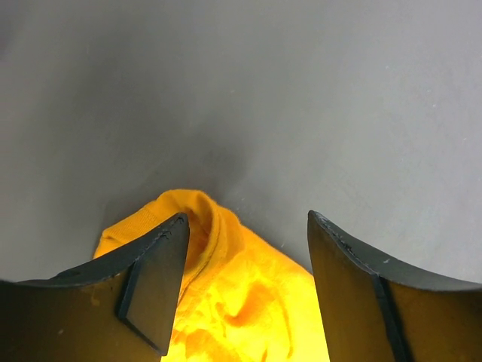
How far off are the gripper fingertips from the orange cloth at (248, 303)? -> about 0.058 m
